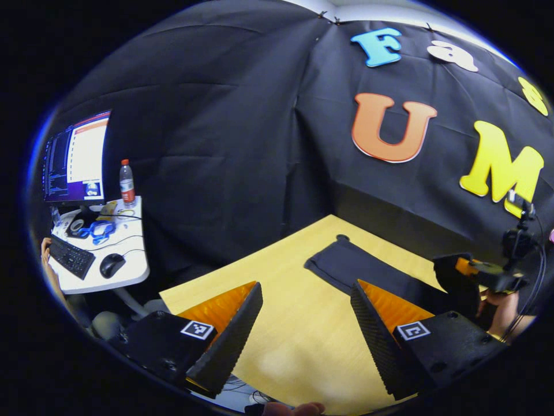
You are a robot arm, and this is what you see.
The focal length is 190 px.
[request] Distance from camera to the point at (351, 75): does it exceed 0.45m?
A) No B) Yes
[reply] B
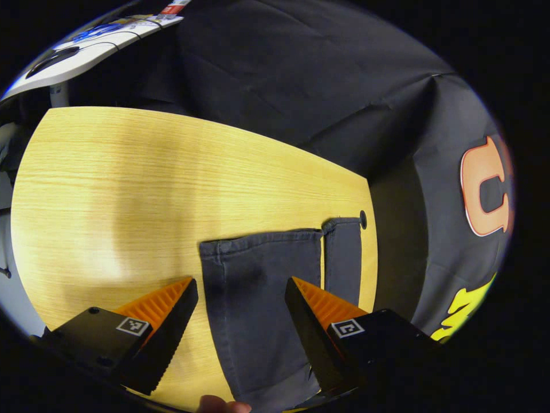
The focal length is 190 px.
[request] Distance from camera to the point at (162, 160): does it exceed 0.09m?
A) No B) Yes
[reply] B
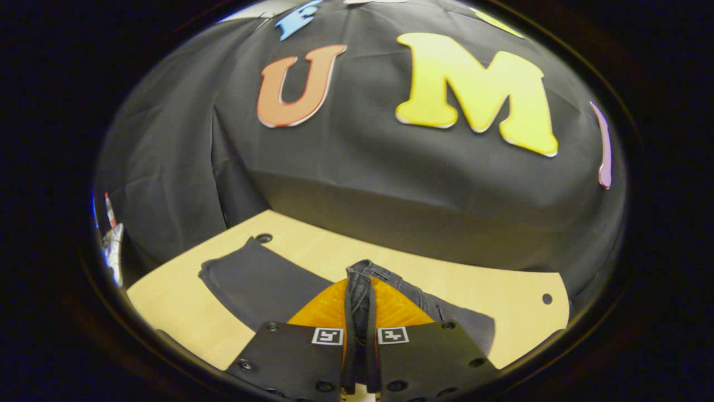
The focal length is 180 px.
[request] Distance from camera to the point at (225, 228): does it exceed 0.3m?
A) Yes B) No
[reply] A
